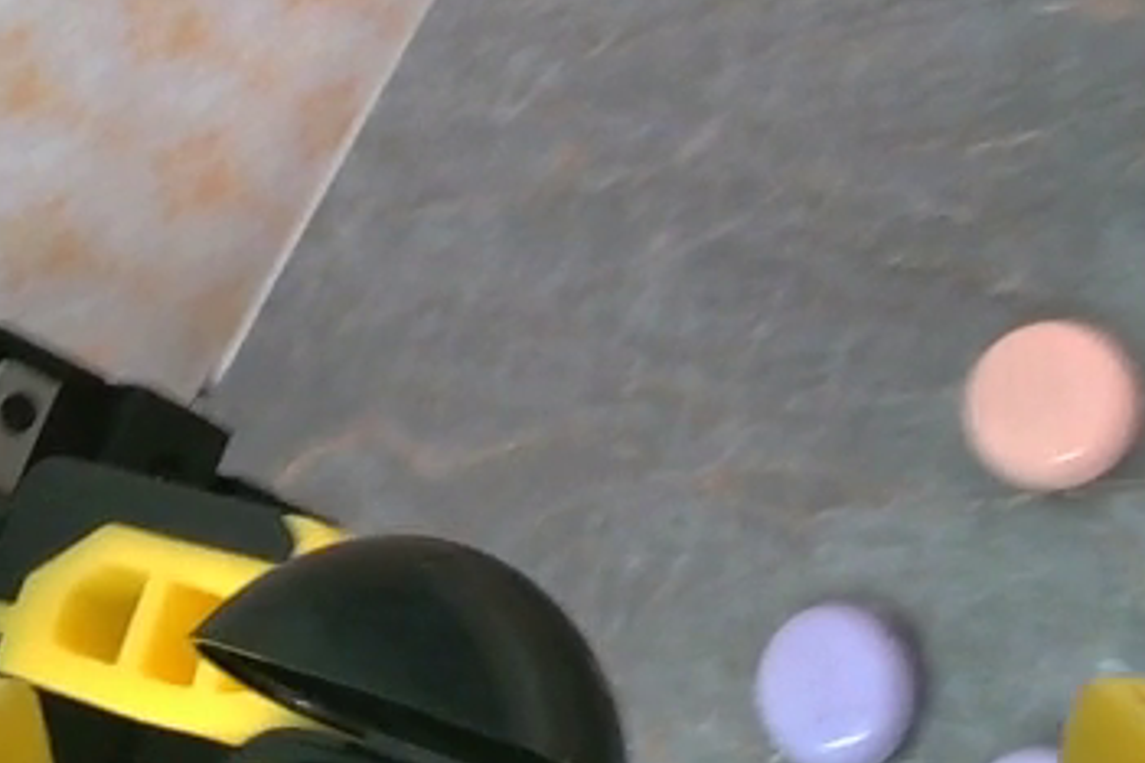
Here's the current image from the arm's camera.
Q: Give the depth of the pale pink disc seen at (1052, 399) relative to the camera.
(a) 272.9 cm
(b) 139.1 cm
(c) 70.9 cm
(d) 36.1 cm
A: d
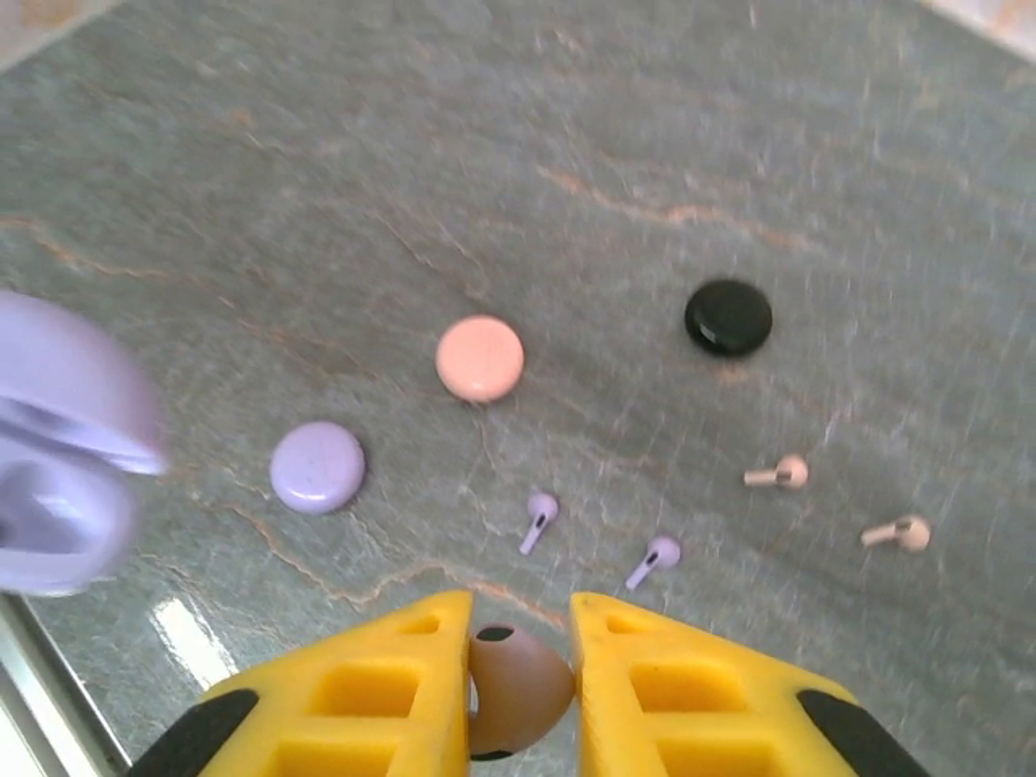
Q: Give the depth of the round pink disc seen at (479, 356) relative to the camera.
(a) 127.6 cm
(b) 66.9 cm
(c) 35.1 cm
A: c
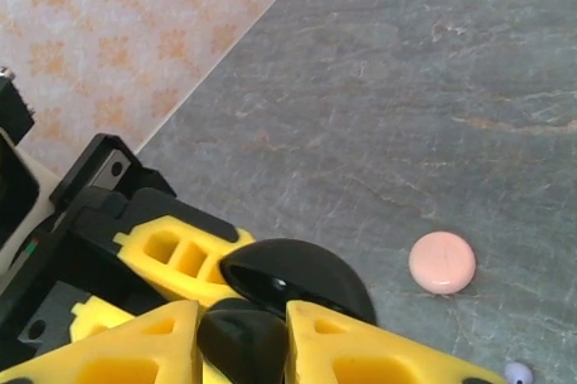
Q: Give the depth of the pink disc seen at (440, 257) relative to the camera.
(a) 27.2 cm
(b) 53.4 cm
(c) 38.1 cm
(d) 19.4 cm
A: c
